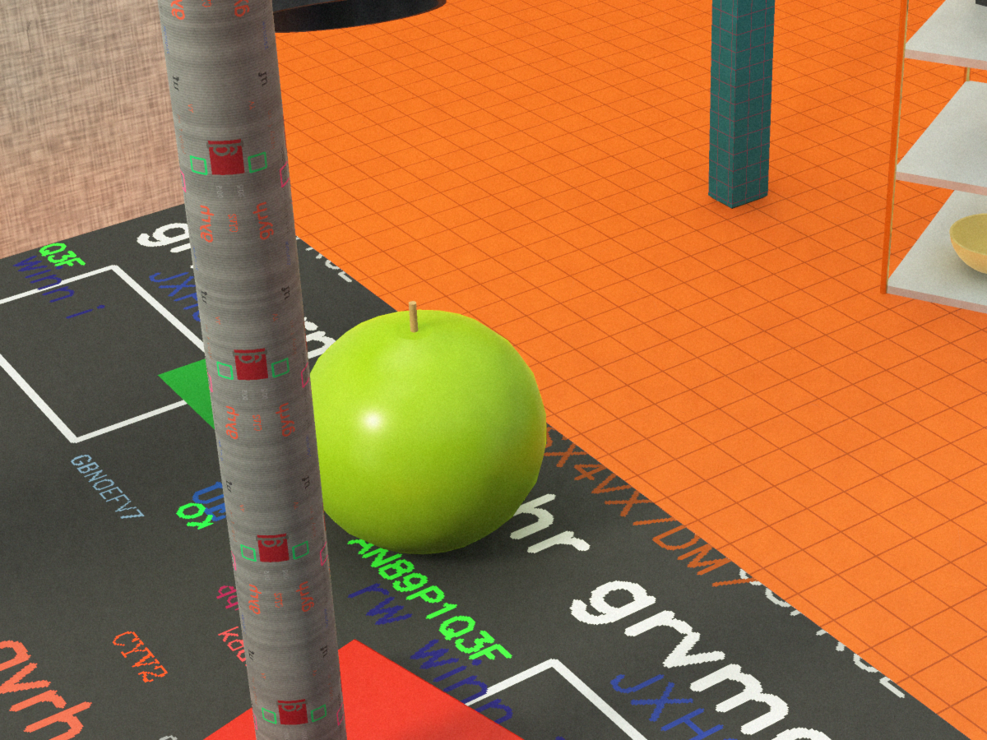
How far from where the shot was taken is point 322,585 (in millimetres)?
483

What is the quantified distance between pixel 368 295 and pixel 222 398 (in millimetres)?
365

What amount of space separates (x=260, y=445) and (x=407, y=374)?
0.164 meters

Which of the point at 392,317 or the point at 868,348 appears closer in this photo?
the point at 392,317

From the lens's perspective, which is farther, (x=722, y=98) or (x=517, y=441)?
(x=722, y=98)

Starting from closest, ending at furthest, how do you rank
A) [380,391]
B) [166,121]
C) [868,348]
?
[380,391], [166,121], [868,348]

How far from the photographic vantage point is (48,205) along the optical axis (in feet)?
3.105

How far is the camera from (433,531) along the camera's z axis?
62.3 centimetres

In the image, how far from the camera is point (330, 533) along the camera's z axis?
668 mm

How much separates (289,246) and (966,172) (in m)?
1.797

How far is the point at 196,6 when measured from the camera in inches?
15.73

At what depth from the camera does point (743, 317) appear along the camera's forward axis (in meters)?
2.184

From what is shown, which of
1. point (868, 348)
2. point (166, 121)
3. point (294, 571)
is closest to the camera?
point (294, 571)

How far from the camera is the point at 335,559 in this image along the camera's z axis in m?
0.655

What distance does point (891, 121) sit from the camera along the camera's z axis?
262.7cm

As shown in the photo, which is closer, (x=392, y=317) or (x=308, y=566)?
(x=308, y=566)

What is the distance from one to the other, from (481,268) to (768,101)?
0.410 meters

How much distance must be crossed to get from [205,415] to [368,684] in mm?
192

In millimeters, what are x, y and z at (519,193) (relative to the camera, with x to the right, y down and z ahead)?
(33, -225, 2480)

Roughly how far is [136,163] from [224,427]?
0.534 m

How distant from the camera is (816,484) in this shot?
189.7 centimetres

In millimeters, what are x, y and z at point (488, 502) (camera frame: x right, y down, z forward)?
(-2, 42, 623)

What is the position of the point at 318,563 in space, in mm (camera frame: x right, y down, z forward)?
(-43, 48, 479)
